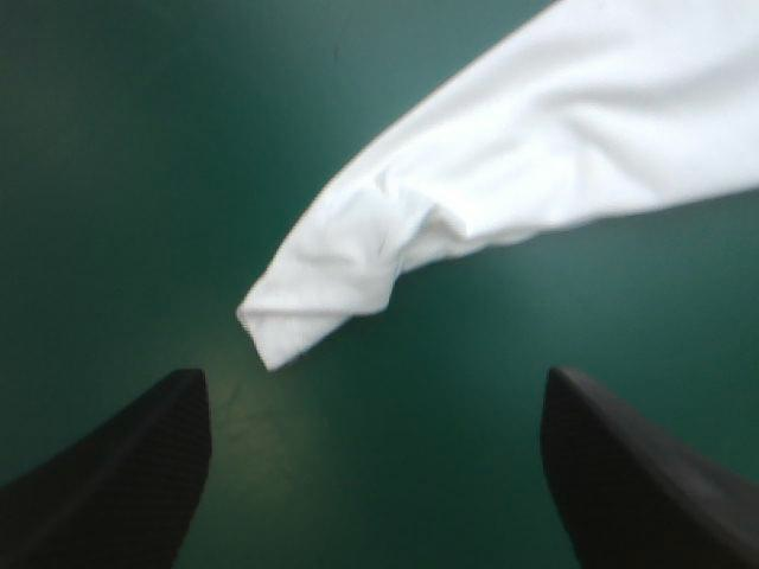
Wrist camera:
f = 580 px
end effector lateral offset to the white cloth at 614,107: Right: 10.0 centimeters
the white cloth at 614,107 depth estimate: 24.9 centimeters
